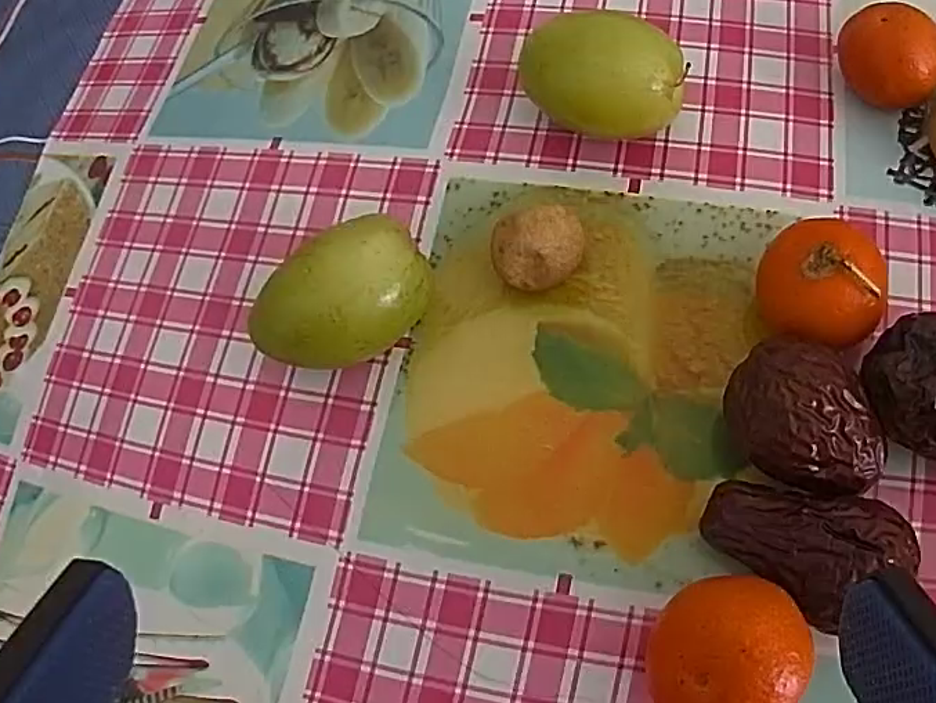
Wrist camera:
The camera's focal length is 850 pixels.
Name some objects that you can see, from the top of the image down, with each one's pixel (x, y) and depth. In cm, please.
dried brown date: [794, 406]; 19.4 cm
dried brown date: [816, 548]; 17.9 cm

